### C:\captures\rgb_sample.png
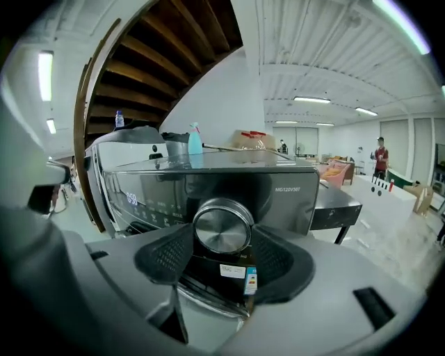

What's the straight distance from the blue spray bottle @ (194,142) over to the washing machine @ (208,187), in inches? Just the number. 20.1
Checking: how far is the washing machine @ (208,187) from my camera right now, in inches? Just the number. 4.5
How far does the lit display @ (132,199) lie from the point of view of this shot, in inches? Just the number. 6.3
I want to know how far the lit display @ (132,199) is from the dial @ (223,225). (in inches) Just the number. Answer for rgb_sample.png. 7.1
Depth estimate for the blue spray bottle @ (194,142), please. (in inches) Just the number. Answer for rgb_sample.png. 22.3
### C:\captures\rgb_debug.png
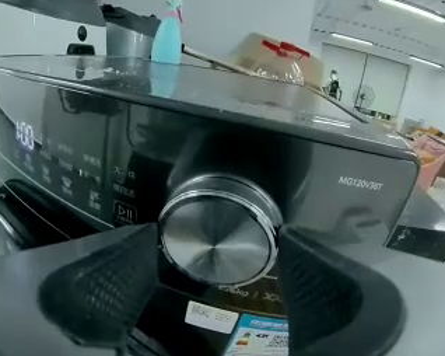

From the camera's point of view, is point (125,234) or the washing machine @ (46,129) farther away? washing machine @ (46,129)
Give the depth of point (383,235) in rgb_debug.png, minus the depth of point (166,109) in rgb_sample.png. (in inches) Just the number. -53.4
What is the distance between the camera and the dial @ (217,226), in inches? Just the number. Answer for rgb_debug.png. 4.3
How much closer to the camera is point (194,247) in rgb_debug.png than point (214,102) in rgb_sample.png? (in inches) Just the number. 51.7
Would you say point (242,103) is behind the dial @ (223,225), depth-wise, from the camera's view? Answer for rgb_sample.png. Yes
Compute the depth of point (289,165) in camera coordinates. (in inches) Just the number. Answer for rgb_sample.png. 4.0
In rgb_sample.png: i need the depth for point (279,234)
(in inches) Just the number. 2.5
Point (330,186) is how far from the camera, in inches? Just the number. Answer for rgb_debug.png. 4.2
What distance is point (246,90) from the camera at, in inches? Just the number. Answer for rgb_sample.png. 53.2
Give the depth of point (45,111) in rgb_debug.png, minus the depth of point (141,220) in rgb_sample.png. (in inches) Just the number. -1.6
